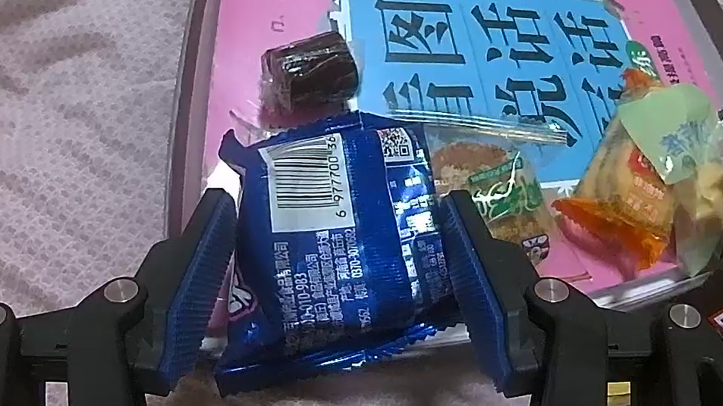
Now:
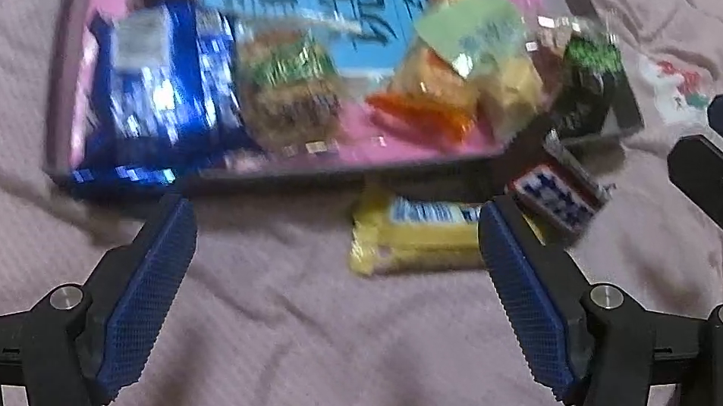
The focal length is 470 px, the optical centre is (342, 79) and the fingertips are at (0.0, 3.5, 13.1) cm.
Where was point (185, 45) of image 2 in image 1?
[371, 187]
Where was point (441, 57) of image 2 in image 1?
[646, 164]
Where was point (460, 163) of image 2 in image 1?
[669, 296]
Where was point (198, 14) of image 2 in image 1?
[382, 139]
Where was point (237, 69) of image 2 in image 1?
[438, 212]
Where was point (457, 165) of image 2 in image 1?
[658, 297]
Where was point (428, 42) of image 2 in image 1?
[633, 146]
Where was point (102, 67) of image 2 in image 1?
[255, 220]
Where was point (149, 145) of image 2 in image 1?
[331, 334]
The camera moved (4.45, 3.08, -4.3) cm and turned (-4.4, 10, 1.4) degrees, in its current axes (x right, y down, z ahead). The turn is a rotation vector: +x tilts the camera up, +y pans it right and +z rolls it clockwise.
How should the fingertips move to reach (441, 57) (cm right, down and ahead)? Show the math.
Match in image 1: (646, 164)
Lens distortion: too large to triangulate
Depth ≈ 21.9 cm
Right of the camera = (x - centre x) × depth / focal length = (441 - 342) × 21.9 / 470 = 4.6 cm
Down from the camera = (y - centre y) × depth / focal length = (57 - 79) × 21.9 / 470 = -1.0 cm
From the fingertips = (right, down, depth) - fingertips = (4.6, -1.0, 21.9) - (0.0, 3.5, 13.1) = (4.6, -4.5, 8.8) cm
Between the fingers? no
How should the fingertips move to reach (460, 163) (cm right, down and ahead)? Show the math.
Match in image 1: (669, 296)
Lens distortion: too large to triangulate
Depth ≈ 19.6 cm
Right of the camera ≈ 5.1 cm
Down from the camera ≈ 3.6 cm
From the fingertips = (right, down, depth) - fingertips = (5.1, 3.6, 19.6) - (0.0, 3.5, 13.1) = (5.1, 0.1, 6.5) cm
Between the fingers? no
